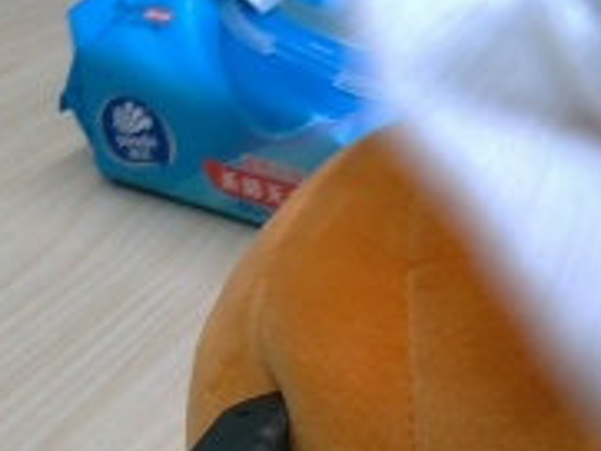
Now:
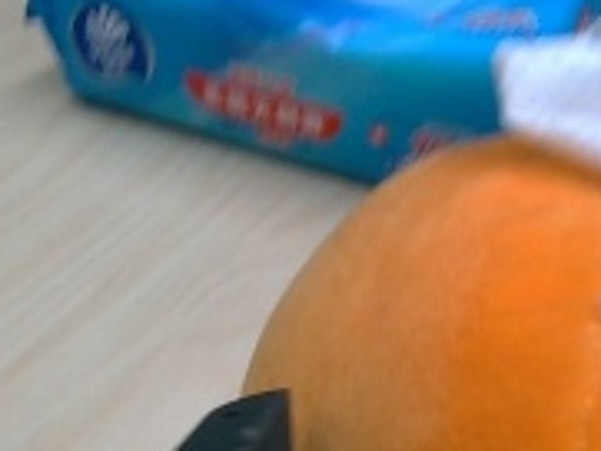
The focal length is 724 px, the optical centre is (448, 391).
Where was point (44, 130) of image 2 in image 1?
[74, 212]
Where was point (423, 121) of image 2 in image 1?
hidden
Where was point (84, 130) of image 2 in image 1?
[113, 209]
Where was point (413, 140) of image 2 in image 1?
hidden
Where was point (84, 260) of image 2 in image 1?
[106, 343]
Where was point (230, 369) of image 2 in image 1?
out of view
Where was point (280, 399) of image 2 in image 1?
on the gripper
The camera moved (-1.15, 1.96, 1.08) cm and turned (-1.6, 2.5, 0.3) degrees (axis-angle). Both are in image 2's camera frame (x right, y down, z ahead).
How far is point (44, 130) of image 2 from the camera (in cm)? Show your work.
Match in image 1: (74, 212)
Lens distortion: small
Corrected for the turn = (74, 212) rotated by (1.6, -2.5, -0.3) degrees = (29, 188)
Parallax in y = 188 − 130 = 58 px
Pixels from centre = 188 − 391 = -203 px
Depth = (focal length × move down − pixels from centre × move ahead) / parallax = (724 × 1.96 − (-203) × 1.08) / 58 = (1419.04 − (-219.24)) / 58 = 1638.28 / 58 = 28.2 cm
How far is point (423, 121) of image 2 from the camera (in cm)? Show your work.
Match in image 1: hidden, so can't triangulate
Depth ≈ 24.2 cm
